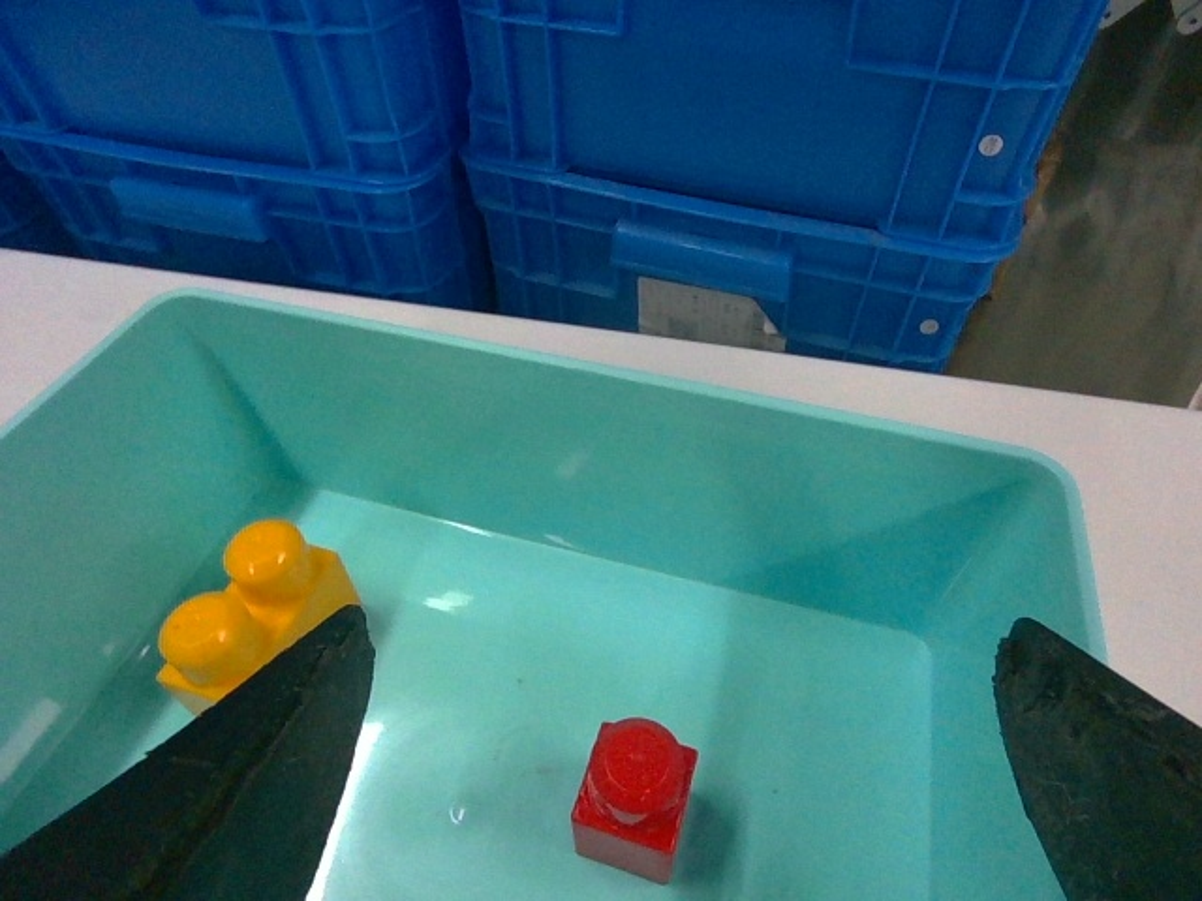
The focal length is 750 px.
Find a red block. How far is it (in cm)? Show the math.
Pixel: (637, 802)
Edges: (583, 783), (687, 809)
Size in the image = sqrt((687 - 583)^2 + (809 - 783)^2) = 107 px
Real size ≈ 3.1 cm
Distance from the camera = focal length * real size / size in the image = 750 * 3.1 / 107 = 21.7 cm
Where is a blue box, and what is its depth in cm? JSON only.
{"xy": [545, 244], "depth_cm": 47.2}
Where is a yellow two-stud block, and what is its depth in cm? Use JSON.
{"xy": [246, 609], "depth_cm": 24.8}
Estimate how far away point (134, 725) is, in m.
0.273
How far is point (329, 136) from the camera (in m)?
0.422
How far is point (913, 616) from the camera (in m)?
0.286
